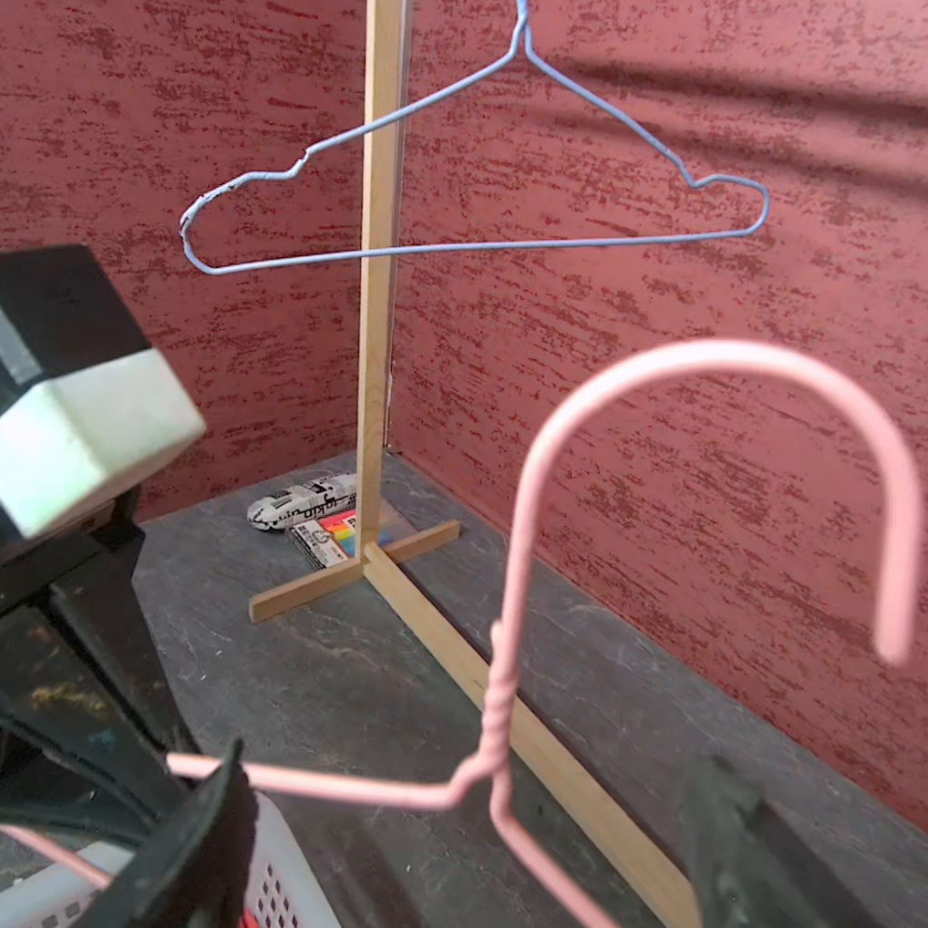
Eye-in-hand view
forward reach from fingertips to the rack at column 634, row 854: 21.9 cm
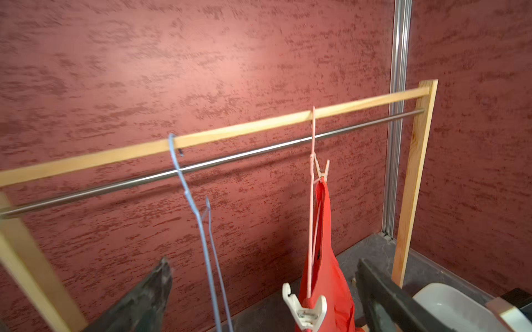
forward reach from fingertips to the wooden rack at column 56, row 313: 5.6 cm
